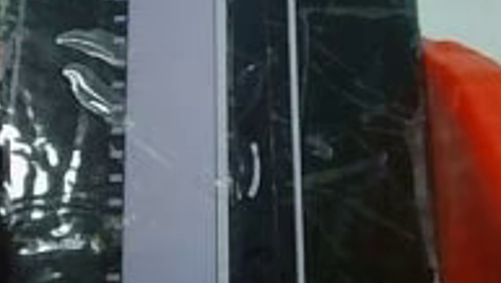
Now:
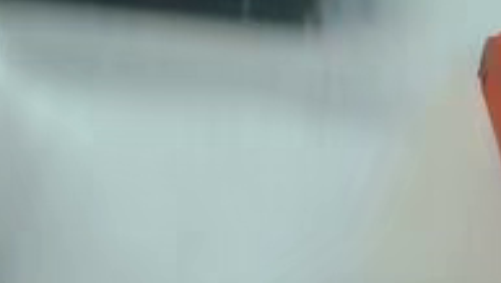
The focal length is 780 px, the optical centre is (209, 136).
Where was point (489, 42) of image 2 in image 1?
out of view
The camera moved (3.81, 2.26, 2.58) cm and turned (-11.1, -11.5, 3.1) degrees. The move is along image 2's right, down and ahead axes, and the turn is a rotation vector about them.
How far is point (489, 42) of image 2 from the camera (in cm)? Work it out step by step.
Match in image 1: out of view, so can't triangulate
Estimated depth ~ 12.6 cm
